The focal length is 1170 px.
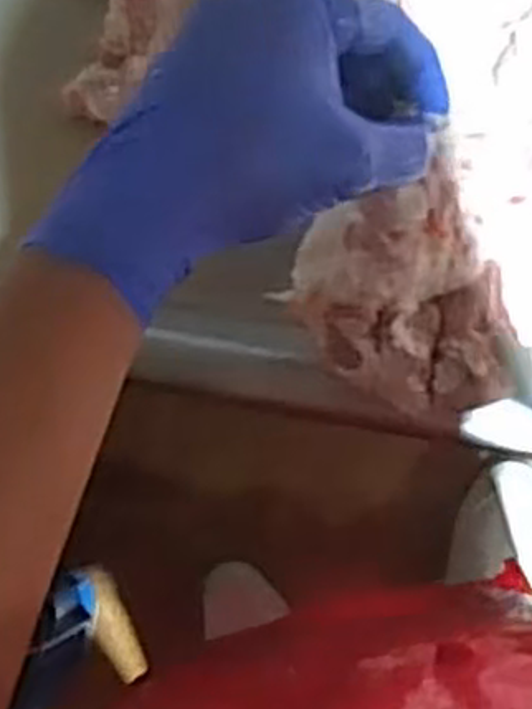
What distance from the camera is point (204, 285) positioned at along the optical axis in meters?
0.601

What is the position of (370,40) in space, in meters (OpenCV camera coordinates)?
(0.036, -0.107, 0.402)

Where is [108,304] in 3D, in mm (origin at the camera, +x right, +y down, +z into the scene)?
(-53, -16, 388)

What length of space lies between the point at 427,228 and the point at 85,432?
175mm

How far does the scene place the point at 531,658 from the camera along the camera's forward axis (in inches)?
16.94

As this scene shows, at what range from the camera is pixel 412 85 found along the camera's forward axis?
0.432 m

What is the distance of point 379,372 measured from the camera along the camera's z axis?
527 mm

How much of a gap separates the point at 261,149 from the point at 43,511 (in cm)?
13.9

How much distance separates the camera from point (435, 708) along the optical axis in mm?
386

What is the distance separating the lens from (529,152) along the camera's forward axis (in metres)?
0.544

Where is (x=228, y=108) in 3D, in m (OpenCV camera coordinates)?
(-0.013, -0.082, 0.391)

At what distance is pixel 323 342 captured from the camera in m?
0.533

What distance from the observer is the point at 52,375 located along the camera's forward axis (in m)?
0.375

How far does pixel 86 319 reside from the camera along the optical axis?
383 mm
